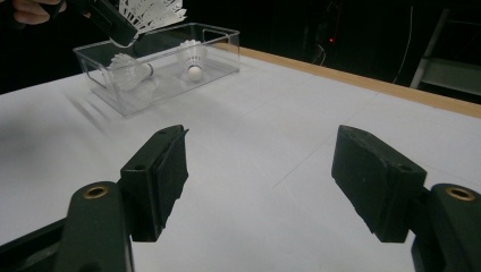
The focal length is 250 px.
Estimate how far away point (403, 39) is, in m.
1.396
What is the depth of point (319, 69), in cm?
54.5
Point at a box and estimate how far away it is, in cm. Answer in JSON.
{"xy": [138, 82], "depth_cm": 35.7}
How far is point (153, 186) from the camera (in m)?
0.071
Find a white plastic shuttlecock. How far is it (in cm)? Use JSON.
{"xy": [193, 51], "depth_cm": 40.1}
